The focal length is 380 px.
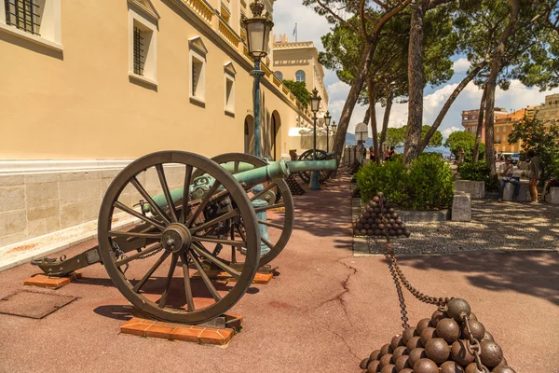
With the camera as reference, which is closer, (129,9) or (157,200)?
(157,200)

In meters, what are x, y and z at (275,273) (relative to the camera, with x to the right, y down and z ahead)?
(-0.05, 1.07, 4.69)

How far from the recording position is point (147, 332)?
2.99m

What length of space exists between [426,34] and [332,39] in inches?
300

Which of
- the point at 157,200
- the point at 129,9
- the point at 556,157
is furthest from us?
the point at 556,157

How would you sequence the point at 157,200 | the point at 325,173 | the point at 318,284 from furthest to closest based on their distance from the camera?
the point at 325,173 → the point at 318,284 → the point at 157,200

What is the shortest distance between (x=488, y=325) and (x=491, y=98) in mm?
13284

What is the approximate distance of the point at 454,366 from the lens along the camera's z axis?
74.7 inches

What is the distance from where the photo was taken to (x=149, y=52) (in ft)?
31.1

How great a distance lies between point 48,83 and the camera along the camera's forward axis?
6.30 meters

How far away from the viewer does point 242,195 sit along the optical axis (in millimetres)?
2721

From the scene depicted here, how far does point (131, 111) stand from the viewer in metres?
8.65

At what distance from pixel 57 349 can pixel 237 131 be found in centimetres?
1363

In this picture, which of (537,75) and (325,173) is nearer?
(325,173)

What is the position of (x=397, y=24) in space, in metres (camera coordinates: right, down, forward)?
(5.74, -7.87, 18.50)

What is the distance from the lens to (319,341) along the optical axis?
3.00 metres

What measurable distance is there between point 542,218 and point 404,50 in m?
13.5

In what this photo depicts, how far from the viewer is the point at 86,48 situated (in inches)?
283

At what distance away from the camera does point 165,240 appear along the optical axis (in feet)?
9.84

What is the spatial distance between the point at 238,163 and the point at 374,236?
11.3 feet

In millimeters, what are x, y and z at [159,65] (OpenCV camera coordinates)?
(-3102, -3127, 9844)

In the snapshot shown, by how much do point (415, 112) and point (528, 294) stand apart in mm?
6924
